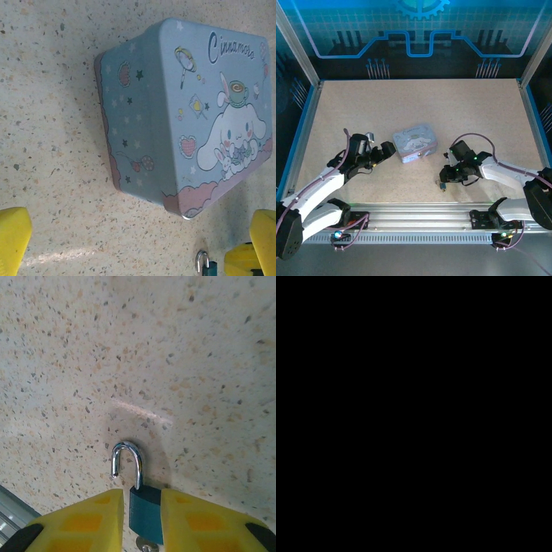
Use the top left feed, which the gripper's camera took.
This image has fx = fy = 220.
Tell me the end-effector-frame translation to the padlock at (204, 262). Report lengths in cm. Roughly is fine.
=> 9 to the right, 21 down, 13 forward
